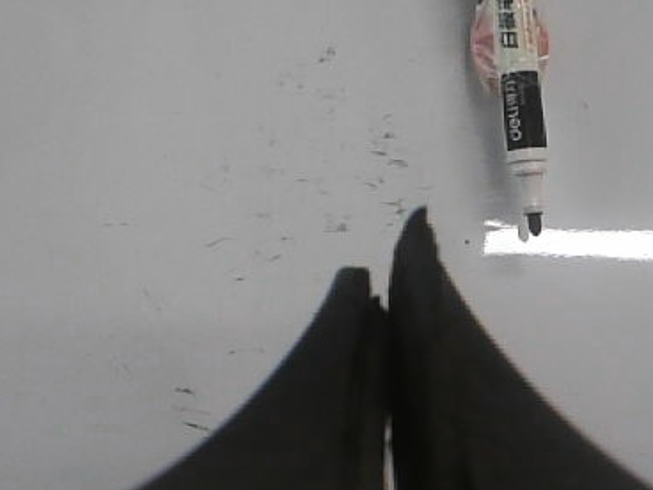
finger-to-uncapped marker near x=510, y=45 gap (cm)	21.3
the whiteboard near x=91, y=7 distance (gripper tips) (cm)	27.5
